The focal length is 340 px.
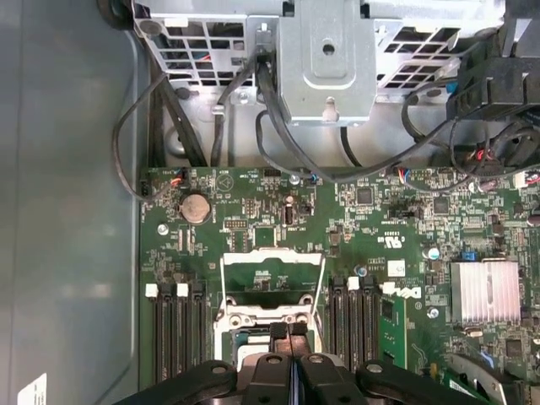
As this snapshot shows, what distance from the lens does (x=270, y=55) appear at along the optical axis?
0.186 meters

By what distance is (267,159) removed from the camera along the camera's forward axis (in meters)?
0.193

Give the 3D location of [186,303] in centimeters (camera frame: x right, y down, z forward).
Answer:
(-5.6, 6.7, 23.0)

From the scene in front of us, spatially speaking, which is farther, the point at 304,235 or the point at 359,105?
the point at 304,235

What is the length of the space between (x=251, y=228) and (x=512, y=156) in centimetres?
20.7

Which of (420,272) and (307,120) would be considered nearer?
(307,120)

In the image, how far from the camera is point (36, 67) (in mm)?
126

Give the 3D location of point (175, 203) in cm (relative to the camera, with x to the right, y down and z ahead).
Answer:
(-6.5, -0.2, 23.8)

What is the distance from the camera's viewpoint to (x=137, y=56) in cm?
23.6

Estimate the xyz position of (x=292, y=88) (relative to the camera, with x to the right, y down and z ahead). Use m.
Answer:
(0.012, -0.058, 0.164)

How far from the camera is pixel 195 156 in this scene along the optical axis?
25.0cm

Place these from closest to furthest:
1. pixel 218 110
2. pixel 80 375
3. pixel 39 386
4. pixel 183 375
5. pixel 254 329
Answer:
pixel 183 375, pixel 39 386, pixel 80 375, pixel 254 329, pixel 218 110

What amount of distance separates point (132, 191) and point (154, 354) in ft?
0.376

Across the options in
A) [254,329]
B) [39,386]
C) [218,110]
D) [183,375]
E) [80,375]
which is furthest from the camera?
[218,110]

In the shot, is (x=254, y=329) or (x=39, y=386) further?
(x=254, y=329)

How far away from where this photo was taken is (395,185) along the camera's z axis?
248 mm

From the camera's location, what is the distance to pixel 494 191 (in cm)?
25.1

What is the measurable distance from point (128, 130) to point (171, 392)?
0.179 meters

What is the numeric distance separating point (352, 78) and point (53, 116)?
0.137m

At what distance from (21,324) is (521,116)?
0.266 metres

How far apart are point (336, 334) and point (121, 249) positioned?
157 millimetres

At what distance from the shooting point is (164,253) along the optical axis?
0.777ft

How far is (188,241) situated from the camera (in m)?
0.238
